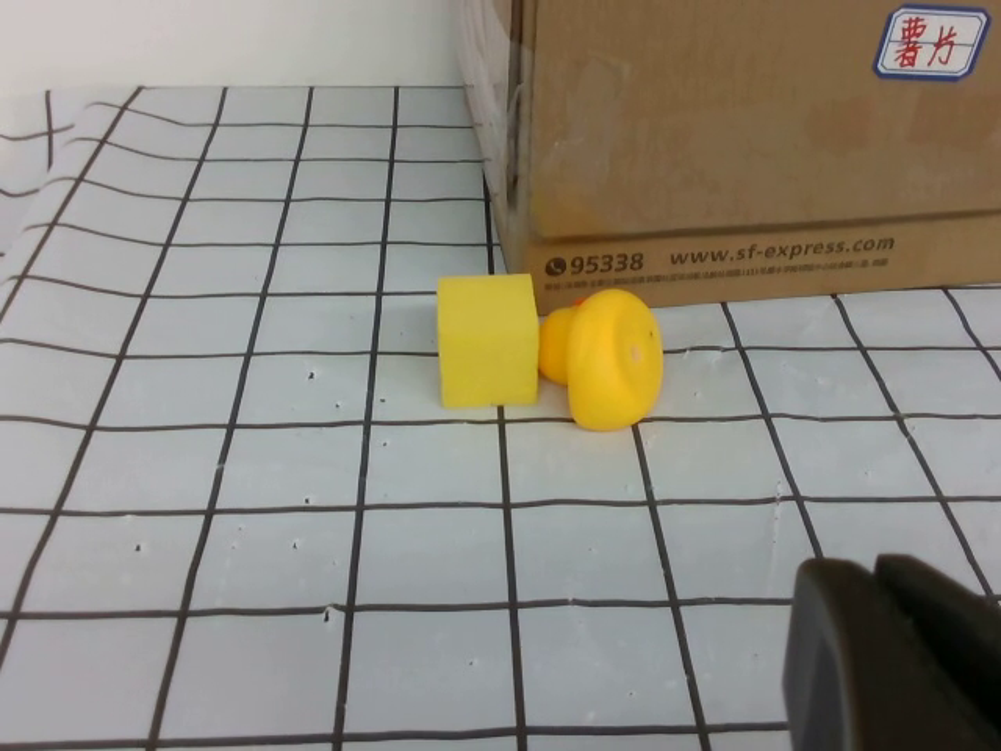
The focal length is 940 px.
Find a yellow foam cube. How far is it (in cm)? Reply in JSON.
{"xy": [488, 319], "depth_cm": 33.0}
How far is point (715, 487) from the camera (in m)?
0.319
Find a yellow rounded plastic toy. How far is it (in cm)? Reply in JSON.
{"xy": [599, 344], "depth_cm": 31.9}
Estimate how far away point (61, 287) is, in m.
0.399
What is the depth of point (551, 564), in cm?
29.3
